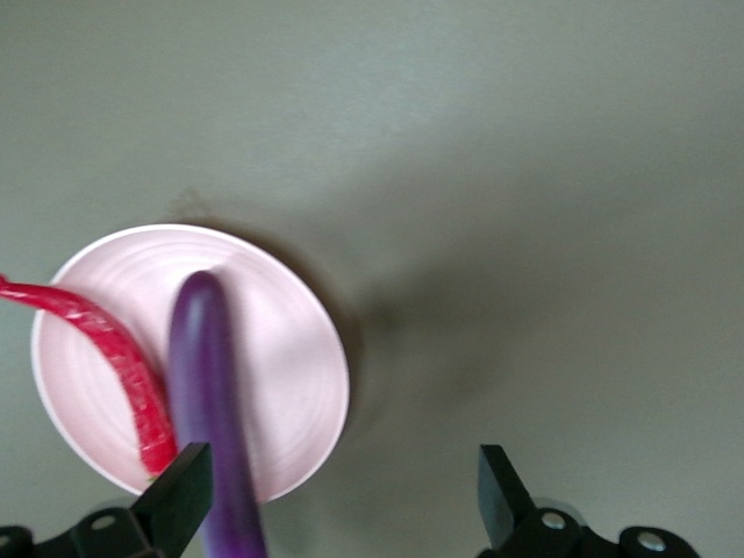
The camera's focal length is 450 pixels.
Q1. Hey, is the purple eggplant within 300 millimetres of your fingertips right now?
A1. yes

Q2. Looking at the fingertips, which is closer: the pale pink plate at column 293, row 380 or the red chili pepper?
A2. closer: the pale pink plate

